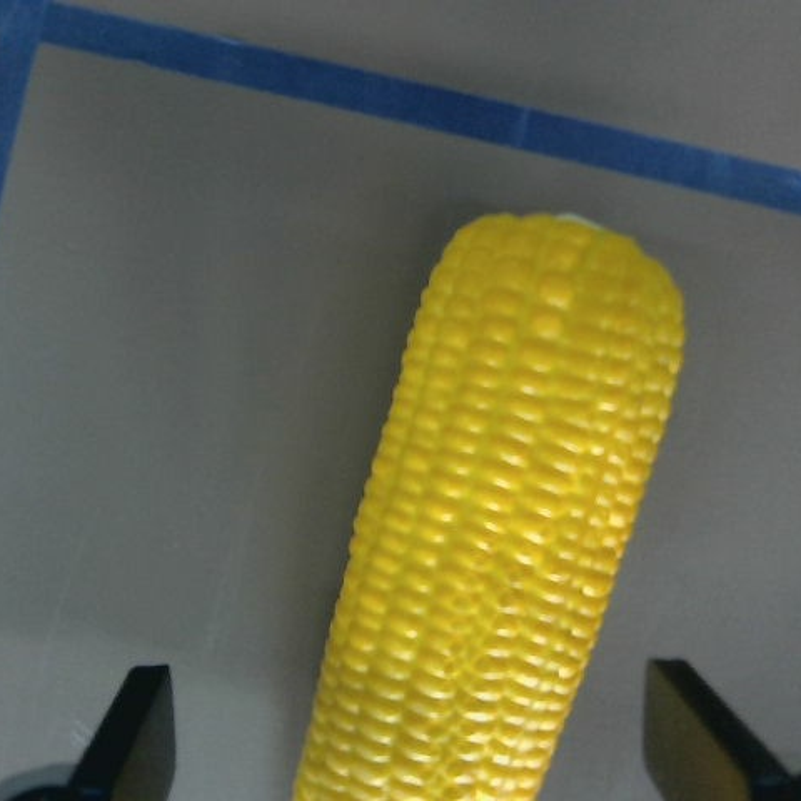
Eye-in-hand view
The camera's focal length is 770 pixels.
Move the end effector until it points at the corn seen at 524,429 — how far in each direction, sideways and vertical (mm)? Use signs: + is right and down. 19, -56
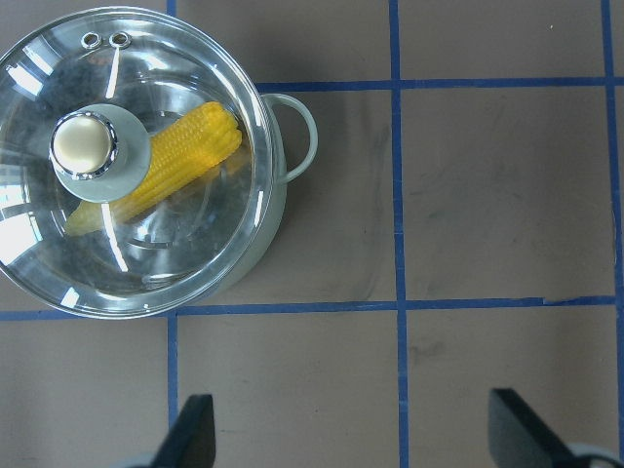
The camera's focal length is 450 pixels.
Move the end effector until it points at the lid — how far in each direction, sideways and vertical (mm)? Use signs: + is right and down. -196, -180
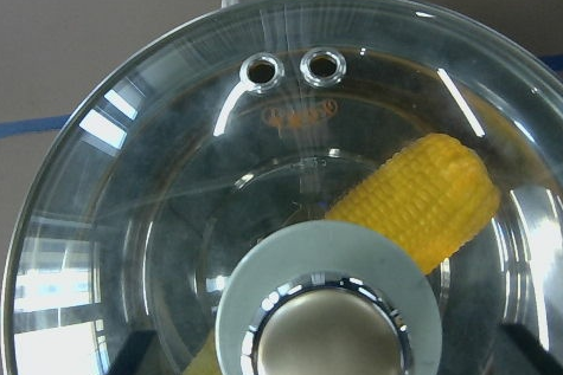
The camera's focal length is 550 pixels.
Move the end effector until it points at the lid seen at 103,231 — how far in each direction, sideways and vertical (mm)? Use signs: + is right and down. -90, -10
